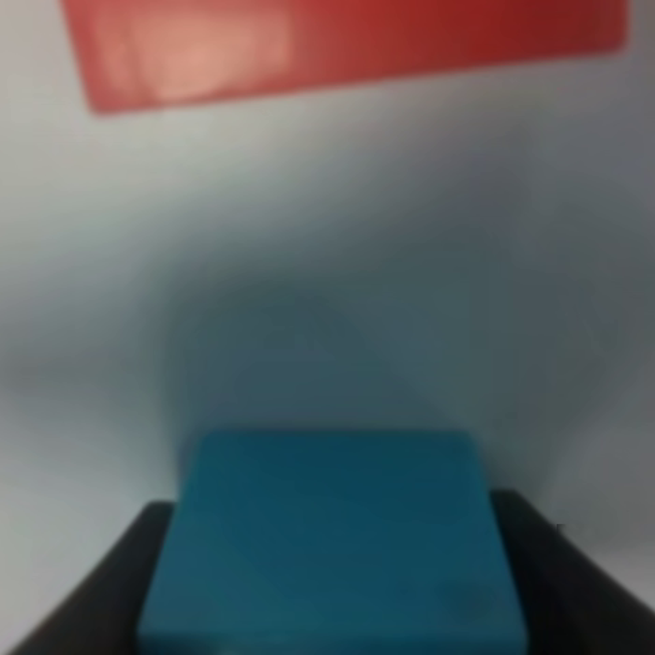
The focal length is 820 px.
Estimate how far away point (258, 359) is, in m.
0.117
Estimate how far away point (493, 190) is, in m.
0.103
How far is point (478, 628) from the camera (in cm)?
8.5
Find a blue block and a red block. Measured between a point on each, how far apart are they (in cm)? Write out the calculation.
Blue block: at (314, 542), depth ≈ 9.8 cm
Red block: at (148, 53), depth ≈ 10.0 cm
Offset across the image ≈ 6.2 cm
Depth offset = 10.0 - 9.8 = 0.2 cm
Distance = sqrt(offset across the image^2 + depth offset^2) = sqrt(6.2^2 + 0.2^2) = 6.2 cm
